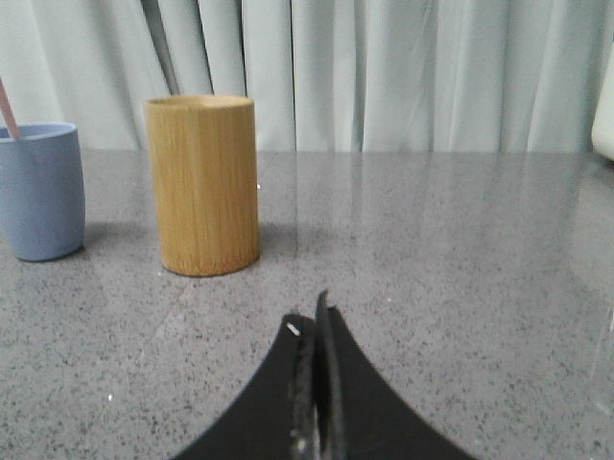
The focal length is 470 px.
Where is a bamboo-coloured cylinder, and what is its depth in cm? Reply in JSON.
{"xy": [201, 134], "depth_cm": 32.5}
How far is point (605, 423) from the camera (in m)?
0.22
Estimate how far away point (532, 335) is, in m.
0.29
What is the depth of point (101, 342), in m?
0.29
